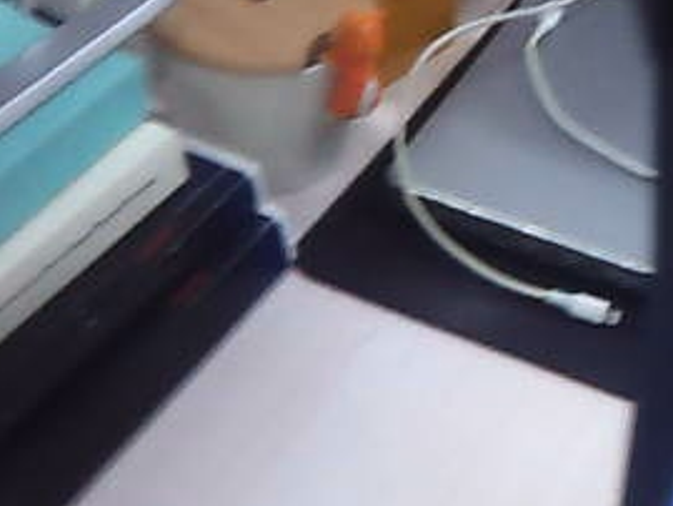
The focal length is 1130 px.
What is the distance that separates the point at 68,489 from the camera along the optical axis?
0.418m

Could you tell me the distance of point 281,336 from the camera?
1.596 ft

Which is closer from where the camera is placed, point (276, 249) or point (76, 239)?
point (76, 239)

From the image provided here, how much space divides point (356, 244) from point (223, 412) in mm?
111

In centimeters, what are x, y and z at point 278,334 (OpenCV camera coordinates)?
(-2.4, 3.4, 48.8)

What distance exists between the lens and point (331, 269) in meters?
0.514

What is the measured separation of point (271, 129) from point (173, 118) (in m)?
0.042

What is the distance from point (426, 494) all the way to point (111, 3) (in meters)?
0.227

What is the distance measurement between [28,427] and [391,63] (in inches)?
11.69

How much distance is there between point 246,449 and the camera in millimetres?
442

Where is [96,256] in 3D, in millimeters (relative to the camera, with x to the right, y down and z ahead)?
(-87, 2, 445)

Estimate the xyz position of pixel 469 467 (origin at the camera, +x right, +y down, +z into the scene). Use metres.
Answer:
(0.050, 0.083, 0.436)

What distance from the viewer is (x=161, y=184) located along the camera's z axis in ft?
1.542

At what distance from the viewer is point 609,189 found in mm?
532

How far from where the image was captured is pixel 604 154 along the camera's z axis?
0.549 metres

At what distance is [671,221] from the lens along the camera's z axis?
0.113 metres

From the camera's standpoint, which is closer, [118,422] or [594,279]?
[118,422]

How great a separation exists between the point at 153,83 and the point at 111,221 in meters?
0.094

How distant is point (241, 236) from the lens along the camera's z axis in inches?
19.26

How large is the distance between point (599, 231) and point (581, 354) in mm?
63

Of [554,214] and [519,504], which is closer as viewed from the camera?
[519,504]
